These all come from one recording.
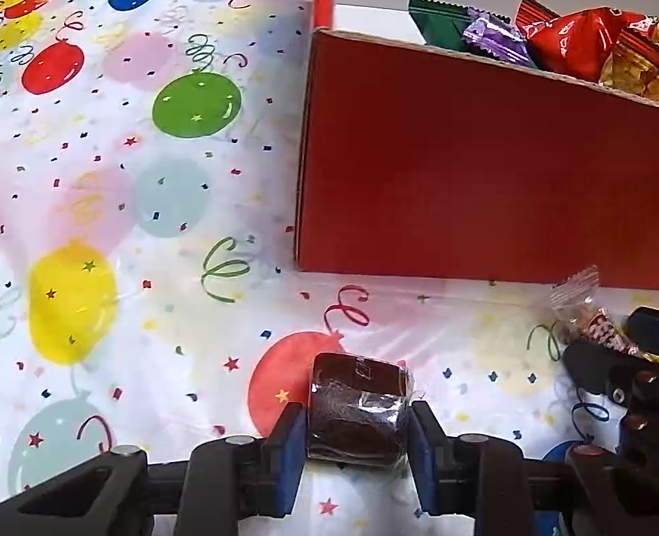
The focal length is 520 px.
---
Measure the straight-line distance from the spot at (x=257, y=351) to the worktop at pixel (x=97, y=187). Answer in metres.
0.108 meters

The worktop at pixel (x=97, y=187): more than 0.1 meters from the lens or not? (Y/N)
Y

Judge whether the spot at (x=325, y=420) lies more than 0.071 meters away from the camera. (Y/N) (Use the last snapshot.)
Y

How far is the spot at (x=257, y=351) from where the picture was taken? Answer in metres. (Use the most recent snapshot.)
0.185 meters

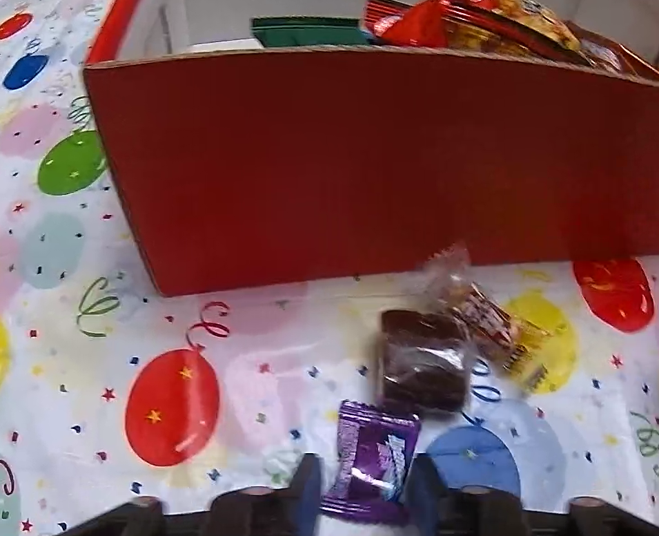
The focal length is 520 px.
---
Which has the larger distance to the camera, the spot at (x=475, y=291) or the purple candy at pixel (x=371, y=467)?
The spot at (x=475, y=291)

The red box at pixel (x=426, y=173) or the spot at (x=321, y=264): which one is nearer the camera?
The red box at pixel (x=426, y=173)

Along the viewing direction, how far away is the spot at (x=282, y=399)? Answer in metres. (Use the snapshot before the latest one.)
0.177 meters

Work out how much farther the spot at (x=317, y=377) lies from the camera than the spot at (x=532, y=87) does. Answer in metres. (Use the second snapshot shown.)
0.053 meters

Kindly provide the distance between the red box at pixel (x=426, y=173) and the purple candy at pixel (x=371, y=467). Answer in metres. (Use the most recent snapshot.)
0.095 meters

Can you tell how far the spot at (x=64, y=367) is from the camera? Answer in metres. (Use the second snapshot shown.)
0.183 meters

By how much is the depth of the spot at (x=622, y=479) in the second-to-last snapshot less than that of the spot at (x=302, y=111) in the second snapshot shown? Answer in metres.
0.055 meters

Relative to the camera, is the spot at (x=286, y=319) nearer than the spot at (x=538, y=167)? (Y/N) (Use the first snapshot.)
N

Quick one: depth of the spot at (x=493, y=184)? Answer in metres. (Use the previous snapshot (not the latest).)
0.152 meters

